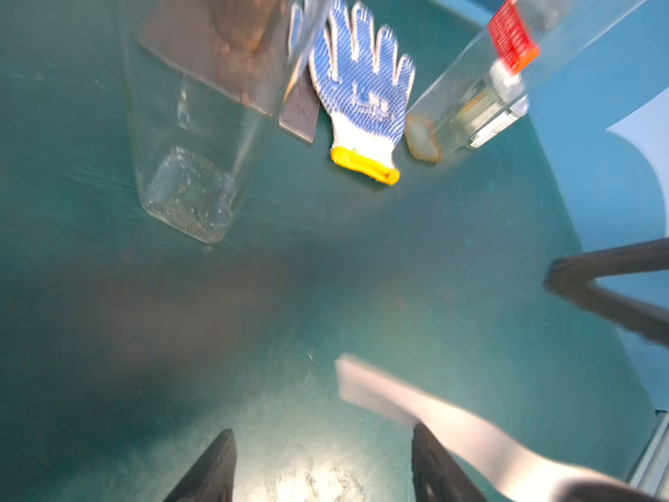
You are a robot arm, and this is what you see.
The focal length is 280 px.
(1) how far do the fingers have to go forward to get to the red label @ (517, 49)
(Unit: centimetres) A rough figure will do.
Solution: 20 centimetres
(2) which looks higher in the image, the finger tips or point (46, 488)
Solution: the finger tips
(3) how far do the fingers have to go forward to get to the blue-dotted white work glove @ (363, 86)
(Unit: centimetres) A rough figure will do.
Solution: 27 centimetres
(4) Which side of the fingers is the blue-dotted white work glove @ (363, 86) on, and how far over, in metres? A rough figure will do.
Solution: right 0.04 metres
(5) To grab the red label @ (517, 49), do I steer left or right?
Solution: right
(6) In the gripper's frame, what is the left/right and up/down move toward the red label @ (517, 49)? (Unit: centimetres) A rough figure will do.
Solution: right 15 centimetres / up 13 centimetres
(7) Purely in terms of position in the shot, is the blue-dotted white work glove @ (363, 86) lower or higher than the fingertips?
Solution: higher
